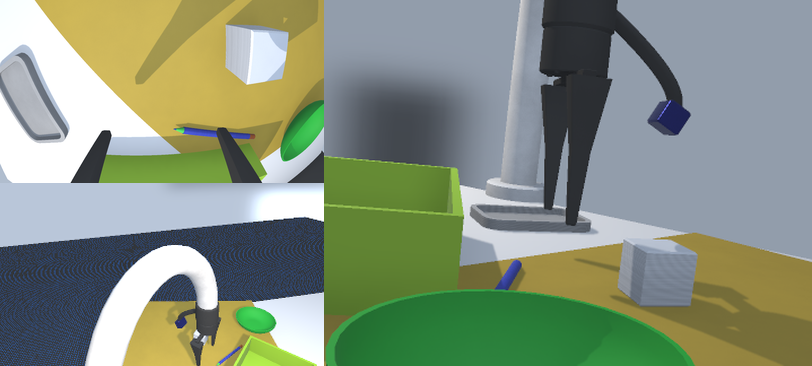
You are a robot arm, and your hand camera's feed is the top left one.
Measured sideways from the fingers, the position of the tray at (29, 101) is 6.8 inches to the left.
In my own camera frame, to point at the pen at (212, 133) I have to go down.
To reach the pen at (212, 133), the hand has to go right.
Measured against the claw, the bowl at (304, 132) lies right.
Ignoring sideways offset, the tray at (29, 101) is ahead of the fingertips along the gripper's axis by 1.2 inches.
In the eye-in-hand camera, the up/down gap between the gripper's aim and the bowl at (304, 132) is 3.6 inches down.
